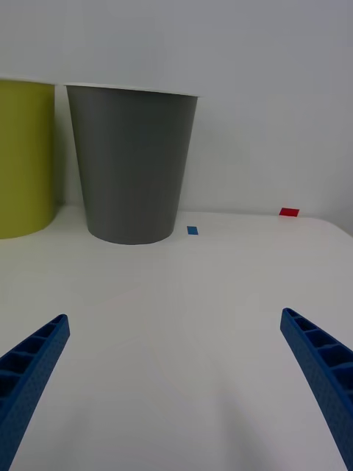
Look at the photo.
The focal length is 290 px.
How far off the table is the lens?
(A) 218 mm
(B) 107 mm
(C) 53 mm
A
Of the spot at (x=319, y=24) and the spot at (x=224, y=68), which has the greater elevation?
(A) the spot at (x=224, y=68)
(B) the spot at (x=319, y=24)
B
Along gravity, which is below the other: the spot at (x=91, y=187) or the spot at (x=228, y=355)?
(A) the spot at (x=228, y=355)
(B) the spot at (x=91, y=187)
A
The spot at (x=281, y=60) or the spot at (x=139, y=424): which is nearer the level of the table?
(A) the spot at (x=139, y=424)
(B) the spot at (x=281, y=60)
A
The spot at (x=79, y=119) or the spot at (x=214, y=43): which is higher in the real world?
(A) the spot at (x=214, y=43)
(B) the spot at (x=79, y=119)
A
